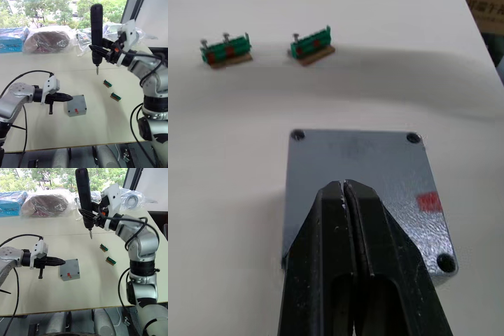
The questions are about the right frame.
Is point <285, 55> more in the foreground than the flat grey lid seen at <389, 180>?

No

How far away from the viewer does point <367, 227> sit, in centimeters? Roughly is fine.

I'd estimate 7 centimeters.

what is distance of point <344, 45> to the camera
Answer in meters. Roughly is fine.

Close to 0.29 meters.

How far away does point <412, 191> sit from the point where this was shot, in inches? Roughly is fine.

I'd estimate 5 inches.

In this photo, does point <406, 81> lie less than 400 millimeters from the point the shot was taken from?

Yes

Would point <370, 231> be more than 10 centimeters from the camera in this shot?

No

